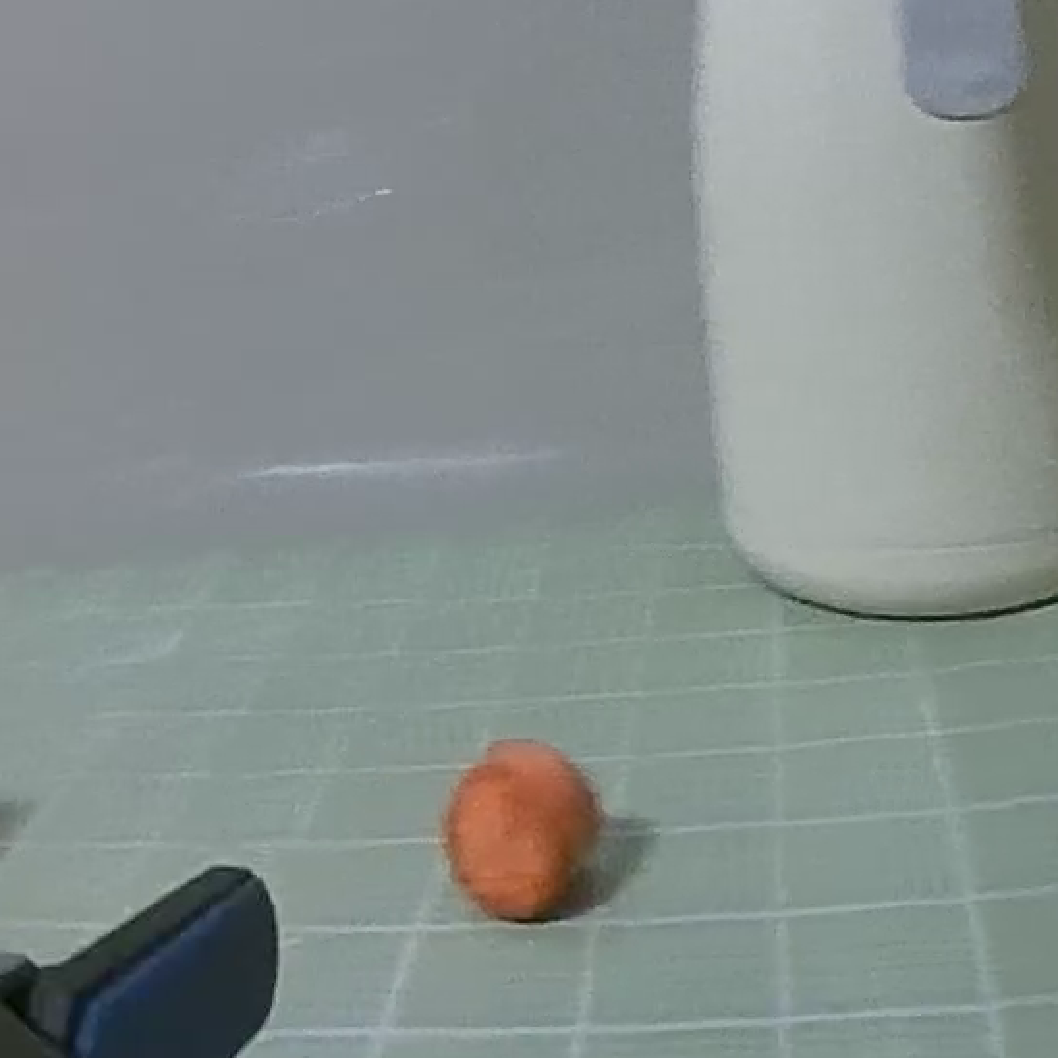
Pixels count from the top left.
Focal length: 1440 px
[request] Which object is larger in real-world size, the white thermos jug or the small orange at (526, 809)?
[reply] the white thermos jug
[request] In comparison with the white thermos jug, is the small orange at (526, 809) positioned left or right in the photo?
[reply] left
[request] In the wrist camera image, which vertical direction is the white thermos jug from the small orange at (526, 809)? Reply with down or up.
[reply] up
